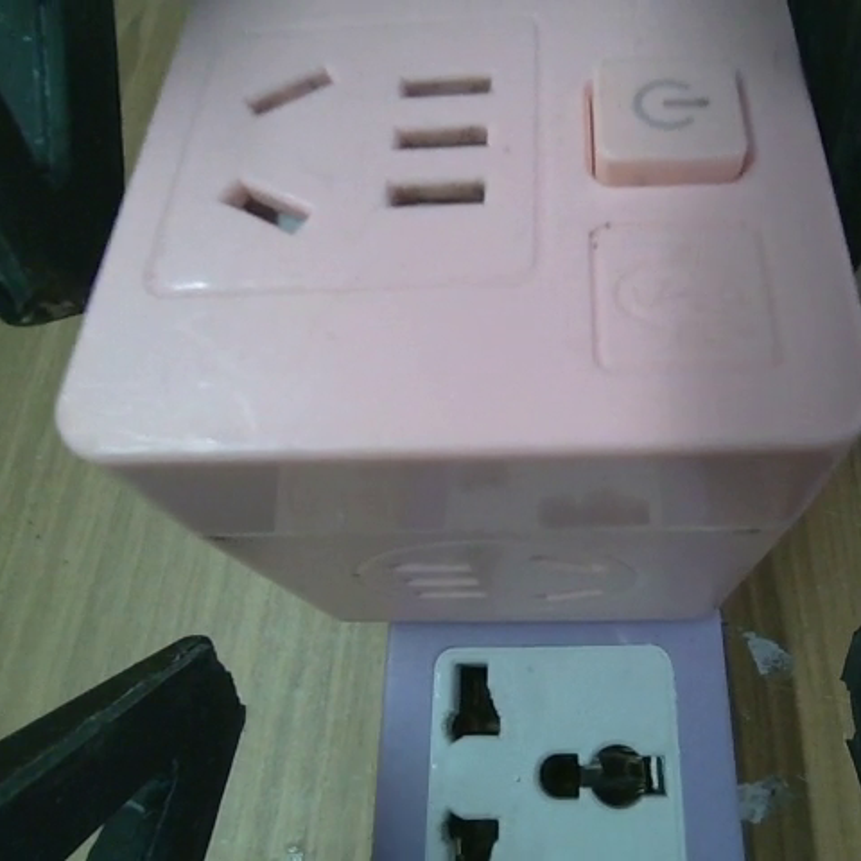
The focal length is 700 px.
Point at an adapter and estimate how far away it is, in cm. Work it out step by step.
Pixel: (472, 327)
Endpoints: (90, 310), (858, 310)
Size in the image = 858 − 90 = 768 px
True size ≈ 5.8 cm
Distance from the camera = focal length × true size ÷ size in the image = 700 × 5.8 ÷ 768 = 5.3 cm
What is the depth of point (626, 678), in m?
0.098
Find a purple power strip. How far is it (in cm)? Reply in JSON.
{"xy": [691, 644], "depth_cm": 9.9}
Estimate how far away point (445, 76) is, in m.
0.063
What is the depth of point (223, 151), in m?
0.061
